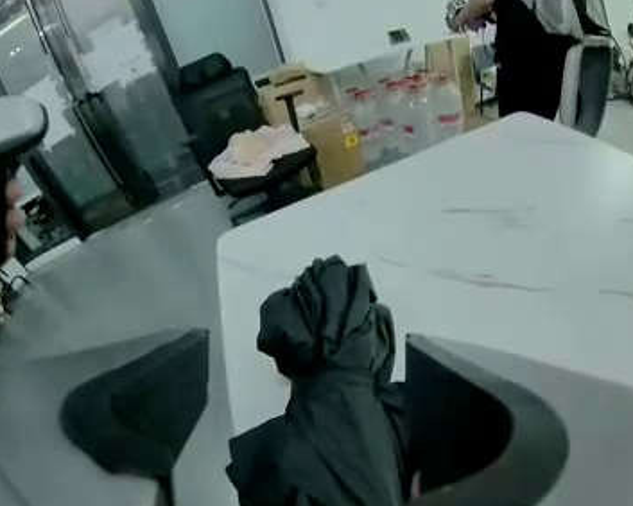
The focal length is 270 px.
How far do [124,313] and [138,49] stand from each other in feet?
6.573

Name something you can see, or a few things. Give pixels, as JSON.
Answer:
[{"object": "folded black umbrella", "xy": [330, 433]}]

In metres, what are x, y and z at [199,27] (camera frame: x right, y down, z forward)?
(-0.954, -1.784, 1.613)

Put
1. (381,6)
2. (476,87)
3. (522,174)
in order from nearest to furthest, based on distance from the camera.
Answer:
(522,174), (381,6), (476,87)

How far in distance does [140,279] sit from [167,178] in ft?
3.522

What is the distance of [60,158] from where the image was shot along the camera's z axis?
5.846 feet

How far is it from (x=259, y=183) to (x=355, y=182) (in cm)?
85.1

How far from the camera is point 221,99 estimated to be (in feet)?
4.711

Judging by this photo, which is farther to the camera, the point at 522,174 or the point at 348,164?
the point at 348,164

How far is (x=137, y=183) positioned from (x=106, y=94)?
2.795 feet

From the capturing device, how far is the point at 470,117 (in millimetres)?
2432

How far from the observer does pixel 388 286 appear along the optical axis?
0.963 ft

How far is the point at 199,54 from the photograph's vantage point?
69.11 inches

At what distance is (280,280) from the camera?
0.336m

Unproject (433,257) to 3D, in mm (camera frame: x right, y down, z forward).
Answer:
(134, 8, 301)

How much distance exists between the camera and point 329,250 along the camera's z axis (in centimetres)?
35.0

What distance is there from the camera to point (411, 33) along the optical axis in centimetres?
189.1

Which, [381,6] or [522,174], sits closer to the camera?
[522,174]
